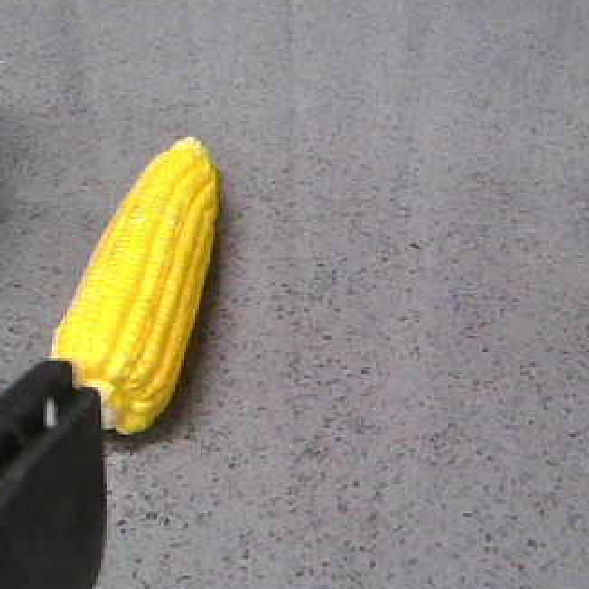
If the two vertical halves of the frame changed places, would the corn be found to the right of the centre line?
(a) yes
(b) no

(a)

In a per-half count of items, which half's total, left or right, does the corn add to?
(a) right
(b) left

(b)

